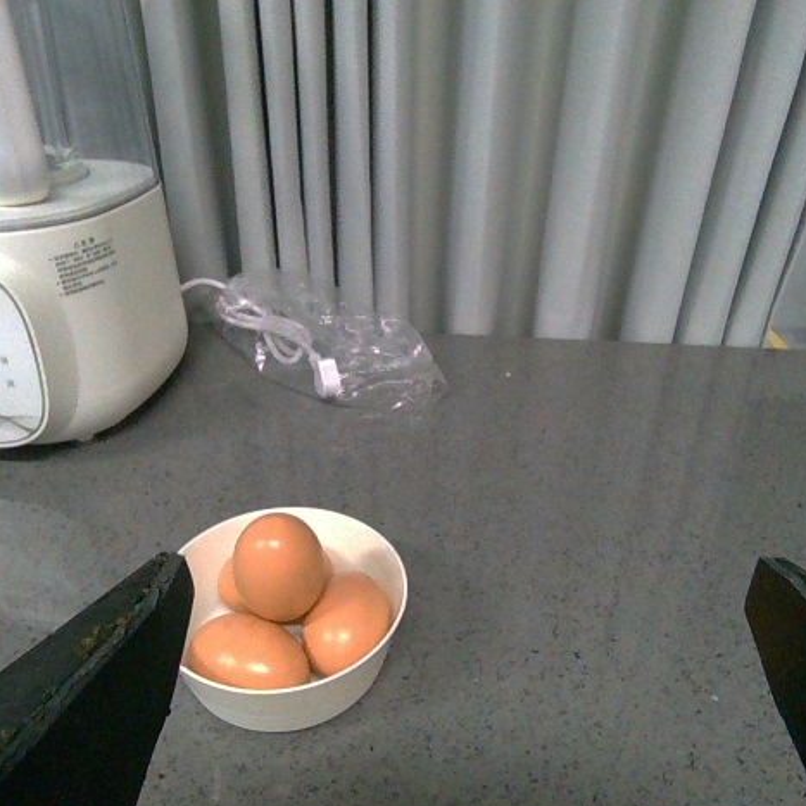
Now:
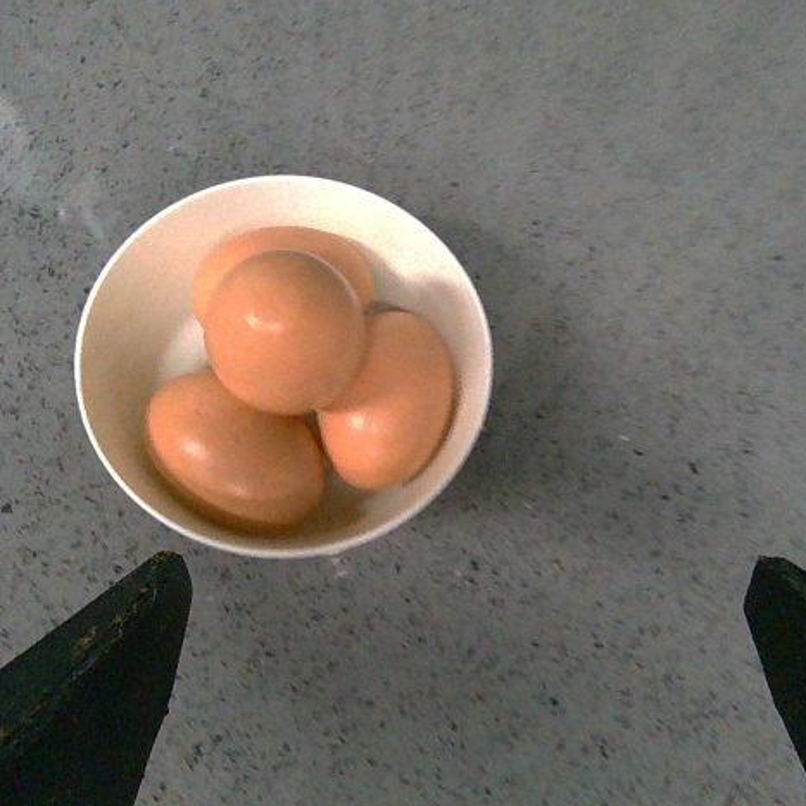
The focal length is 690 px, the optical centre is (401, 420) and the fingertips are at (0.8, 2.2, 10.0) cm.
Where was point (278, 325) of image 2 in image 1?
[275, 542]
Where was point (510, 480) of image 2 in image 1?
[445, 680]
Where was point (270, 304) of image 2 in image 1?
[270, 533]
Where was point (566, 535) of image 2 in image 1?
[494, 709]
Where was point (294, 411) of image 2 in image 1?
[285, 608]
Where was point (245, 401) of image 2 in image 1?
[255, 609]
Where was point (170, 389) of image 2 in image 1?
[207, 621]
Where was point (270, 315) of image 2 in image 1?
[270, 537]
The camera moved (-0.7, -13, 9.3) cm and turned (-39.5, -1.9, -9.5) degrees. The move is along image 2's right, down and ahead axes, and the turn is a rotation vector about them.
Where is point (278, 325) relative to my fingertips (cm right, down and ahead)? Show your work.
Same point in image 1: (275, 542)
Lens distortion: small
With the camera's turn undone = (275, 542) rotated by (39.5, 1.9, 9.5) degrees = (307, 7)
Shift in y = 7 − 325 = -318 px
Pixels from centre = 7 − 420 = -413 px
Depth = (focal length × move down − pixels from centre × move ahead) ÷ shift = (690 × (-13) − (-413) × 9.3) ÷ (-318) = (-8970 − (-3840.9)) ÷ (-318) = -5129.1 ÷ (-318) = 16.1 cm
Right of the camera = (x − centre x) × depth ÷ focal length = (278 − 401) × 16.1 ÷ 690 = -2.9 cm
Down from the camera = (y − centre y) × depth ÷ focal length = (325 − 420) × 16.1 ÷ 690 = -2.2 cm
Offset = (right, down, depth) − fingertips = (-2.9, -2.2, 16.1) − (0.8, 2.2, 10.0) = (-3.7, -4.4, 6.1) cm
Between the fingers? no
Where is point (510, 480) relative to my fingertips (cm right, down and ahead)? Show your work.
Same point in image 1: (445, 680)
Lens distortion: small
With the camera's turn undone = (445, 680) rotated by (39.5, 1.9, 9.5) degrees = (466, 192)
Shift in y = 192 − 480 = -288 px
Pixels from centre = 192 − 420 = -228 px
Depth = (focal length × move down − pixels from centre × move ahead) ÷ shift = (690 × (-13) − (-228) × 9.3) ÷ (-288) = (-8970 − (-2120.4)) ÷ (-288) = -6849.6 ÷ (-288) = 23.8 cm
Right of the camera = (x − centre x) × depth ÷ focal length = (510 − 401) × 23.8 ÷ 690 = 3.8 cm
Down from the camera = (y − centre y) × depth ÷ focal length = (480 − 420) × 23.8 ÷ 690 = 2.1 cm
Offset = (right, down, depth) − fingertips = (3.8, 2.1, 23.8) − (0.8, 2.2, 10.0) = (3.0, -0.1, 13.8) cm
Between the fingers? no
